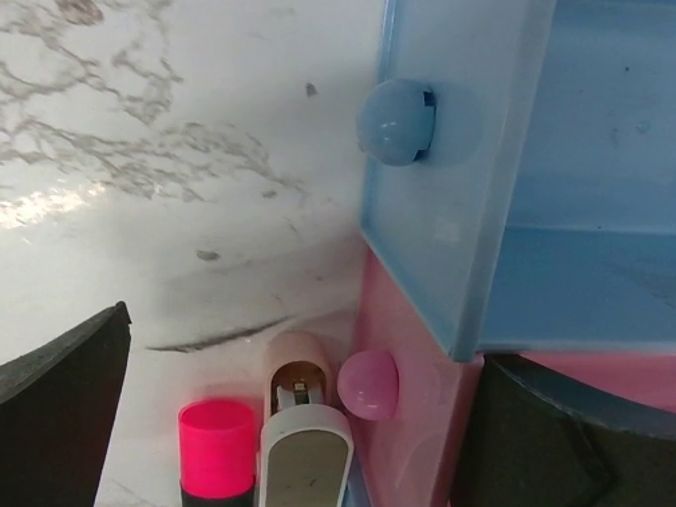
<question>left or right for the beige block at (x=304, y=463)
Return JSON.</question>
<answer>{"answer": "right"}</answer>
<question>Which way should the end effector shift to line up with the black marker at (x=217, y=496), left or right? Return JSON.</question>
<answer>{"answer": "left"}</answer>
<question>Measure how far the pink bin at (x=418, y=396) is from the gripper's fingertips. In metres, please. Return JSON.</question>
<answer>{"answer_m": 0.045}</answer>
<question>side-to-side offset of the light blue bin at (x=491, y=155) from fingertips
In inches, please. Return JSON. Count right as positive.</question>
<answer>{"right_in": 1.5}</answer>
